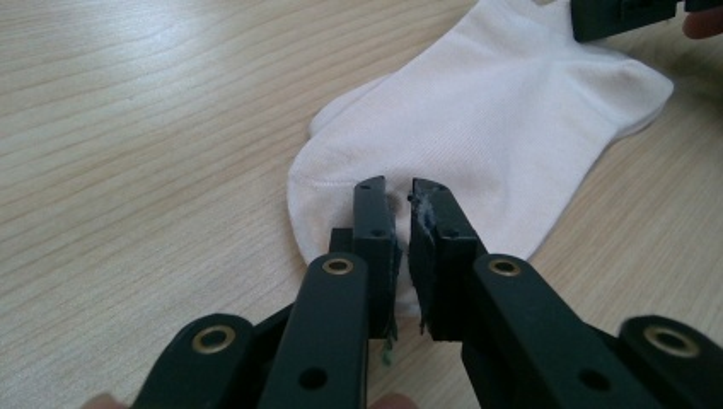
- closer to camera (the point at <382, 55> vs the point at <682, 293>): the point at <682, 293>
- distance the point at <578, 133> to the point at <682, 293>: 7.0 cm
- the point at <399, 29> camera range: 17.4 cm
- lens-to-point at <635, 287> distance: 12.7 cm
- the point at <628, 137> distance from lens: 16.8 cm
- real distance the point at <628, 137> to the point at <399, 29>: 11.6 cm
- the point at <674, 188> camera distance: 15.7 cm
